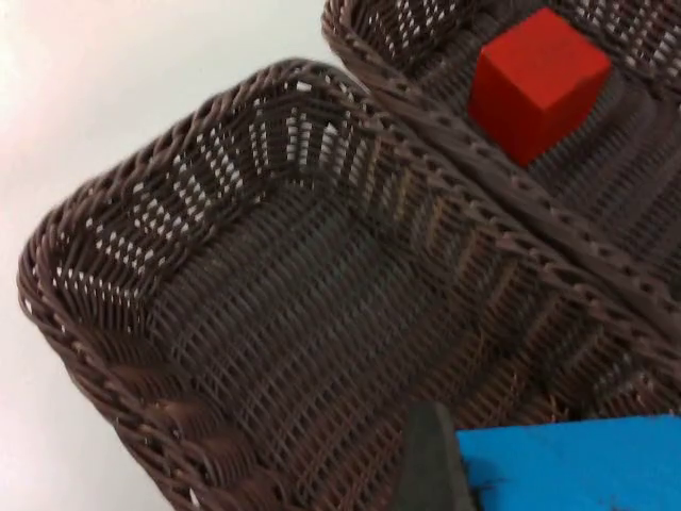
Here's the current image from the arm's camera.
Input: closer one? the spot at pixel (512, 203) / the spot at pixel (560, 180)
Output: spot at pixel (512, 203)
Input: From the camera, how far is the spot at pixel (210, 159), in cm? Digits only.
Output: 34
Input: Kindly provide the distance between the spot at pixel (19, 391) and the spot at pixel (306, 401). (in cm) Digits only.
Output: 15
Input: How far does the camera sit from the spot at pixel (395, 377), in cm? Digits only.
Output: 32
